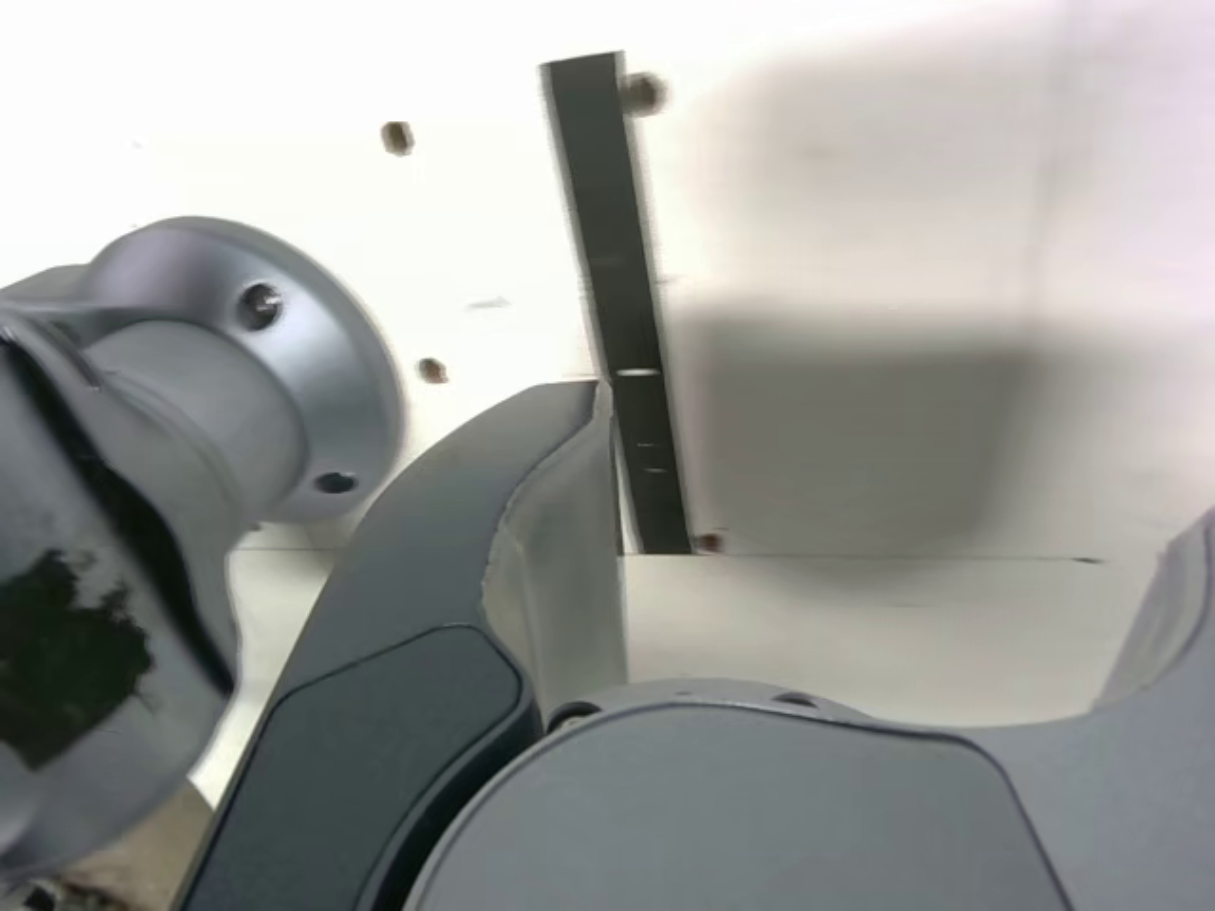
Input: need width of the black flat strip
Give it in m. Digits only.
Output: 0.017
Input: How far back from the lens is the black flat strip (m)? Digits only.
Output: 0.177
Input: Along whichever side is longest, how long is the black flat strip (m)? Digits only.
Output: 0.149
